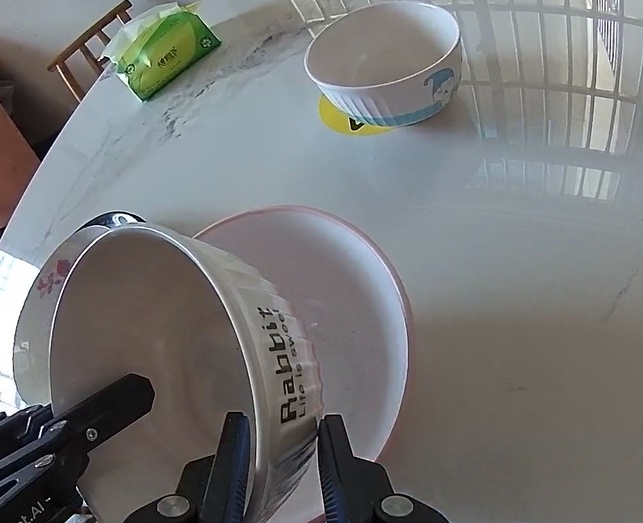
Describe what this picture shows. Black gripper jaws are around a tilted white bowl with black lettering, near other dishes on a pale marbled table, with another bowl, a green packet and a white wire rack further back.
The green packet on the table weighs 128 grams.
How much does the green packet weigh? The green packet weighs 128 grams.
Guess how far the table seen at (520, 311) is from the lens. [m] Roughly is fine. Digits only. 0.20
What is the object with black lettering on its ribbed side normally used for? It is a bowl, normally used for holding and serving food.
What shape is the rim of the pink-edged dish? Round
Which one is more distant from the lens: the spot at (520, 275) or the spot at (286, 147)? spot at (286, 147)
is the spot at (280, 38) more distant from the lens than the spot at (87, 315)
Reply YES or NO. YES.
